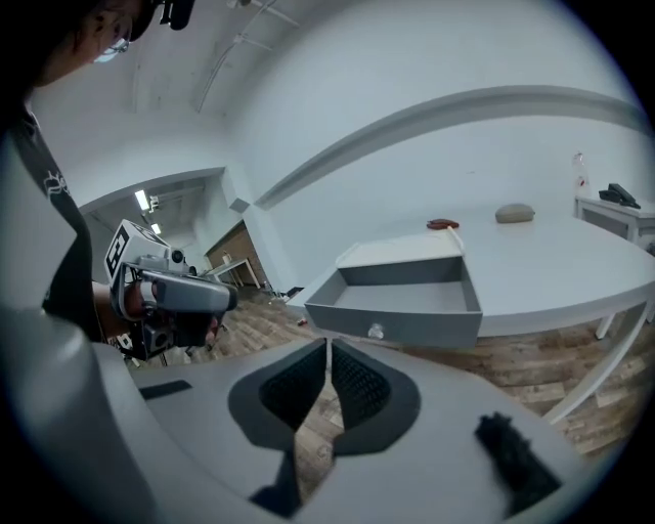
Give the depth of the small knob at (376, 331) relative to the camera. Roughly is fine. 174 millimetres
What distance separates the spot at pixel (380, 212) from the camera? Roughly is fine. 1196 millimetres
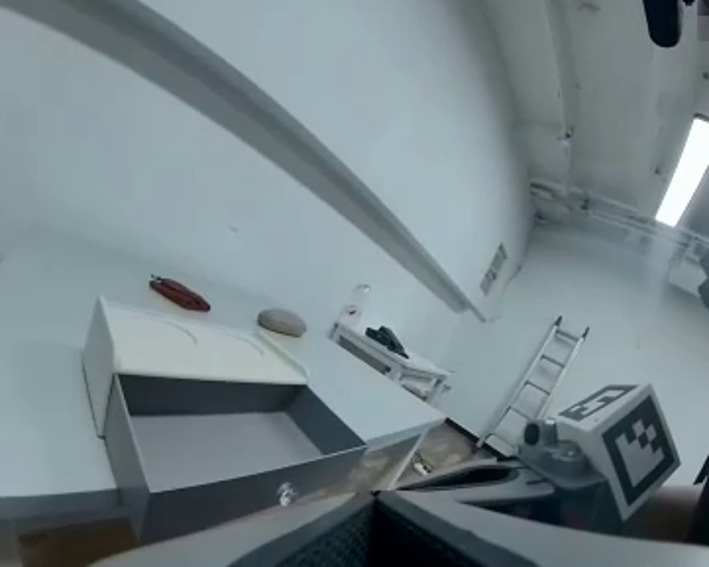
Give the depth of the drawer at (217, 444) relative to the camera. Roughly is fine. 258 millimetres
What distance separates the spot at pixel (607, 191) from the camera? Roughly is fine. 2599 millimetres
